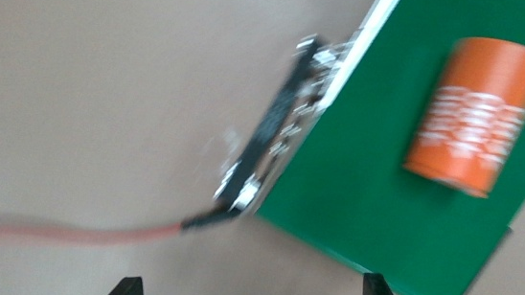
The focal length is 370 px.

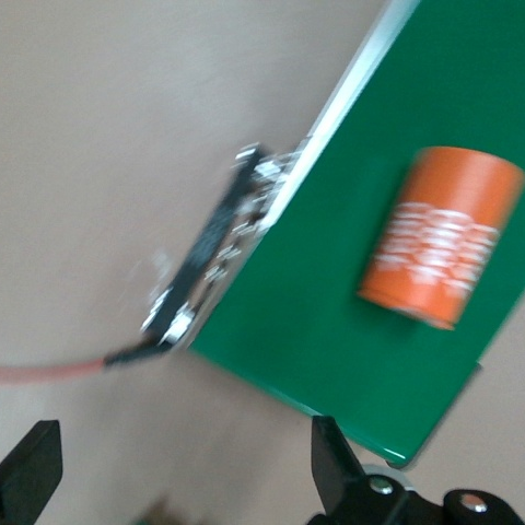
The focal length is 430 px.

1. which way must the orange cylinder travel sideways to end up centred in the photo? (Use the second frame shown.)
left
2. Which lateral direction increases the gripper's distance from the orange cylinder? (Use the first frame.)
left
